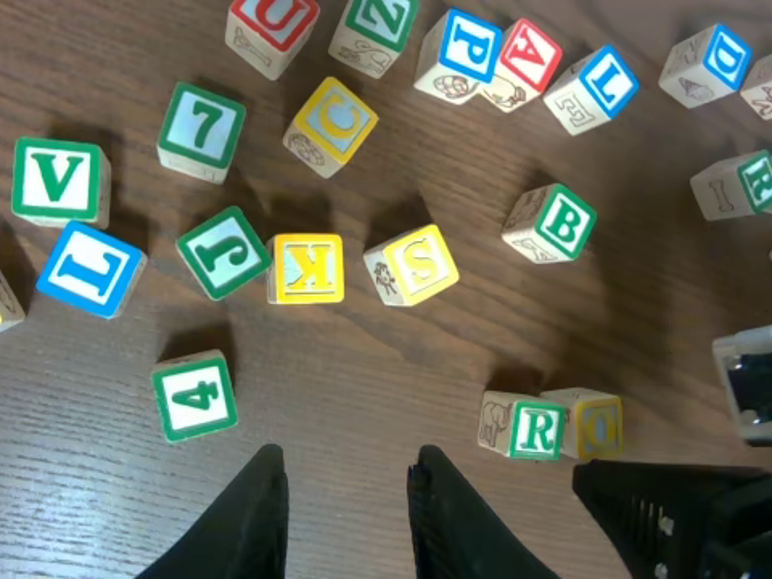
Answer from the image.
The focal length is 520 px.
Moving a pointer rightward across the image, is the blue-lettered cube at 711,58 reached after the yellow cube at 410,264? Yes.
In a swap of the blue-lettered cube at 711,58 and the yellow cube at 410,264, is the blue-lettered cube at 711,58's trip across the image toward the left or right? Left.
